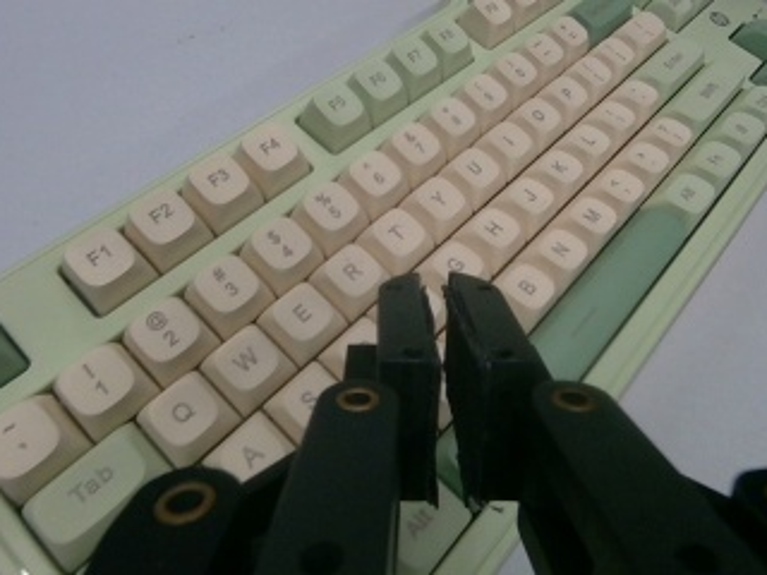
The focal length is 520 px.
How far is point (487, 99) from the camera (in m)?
0.184
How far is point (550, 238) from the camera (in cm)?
16.2
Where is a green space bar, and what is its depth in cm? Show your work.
Pixel: (574, 331)
Edges: (587, 271), (632, 310)
Size in pixels = √((632 − 587)² + (310 − 271)²) = 60 px
Actual size ≈ 1.7 cm
Distance from the camera = focal length × actual size ÷ size in pixels = 520 × 1.7 ÷ 60 = 14.7 cm
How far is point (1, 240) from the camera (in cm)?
17.7
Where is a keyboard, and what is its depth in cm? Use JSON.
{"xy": [545, 149], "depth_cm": 18.7}
